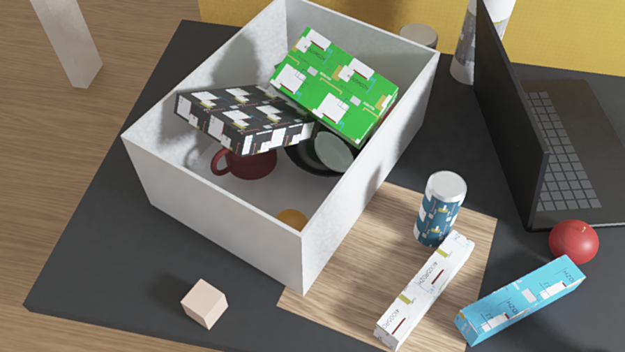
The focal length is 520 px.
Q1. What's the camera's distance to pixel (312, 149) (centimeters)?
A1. Roughly 87.7cm.

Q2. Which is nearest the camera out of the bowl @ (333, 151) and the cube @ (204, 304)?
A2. The cube.

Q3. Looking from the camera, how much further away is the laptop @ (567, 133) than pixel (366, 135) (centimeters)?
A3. Roughly 18.2cm.

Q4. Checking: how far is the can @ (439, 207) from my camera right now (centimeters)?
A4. Roughly 72.1cm.

